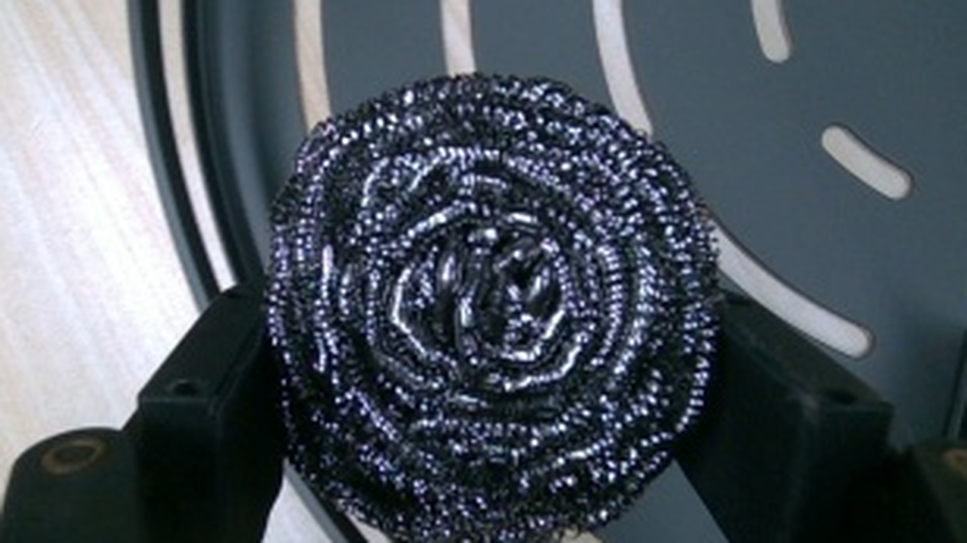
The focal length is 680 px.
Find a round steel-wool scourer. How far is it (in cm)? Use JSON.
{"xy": [491, 284], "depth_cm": 6.7}
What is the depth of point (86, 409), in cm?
18.8
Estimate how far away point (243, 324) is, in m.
0.079
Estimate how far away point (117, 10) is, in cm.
19.1
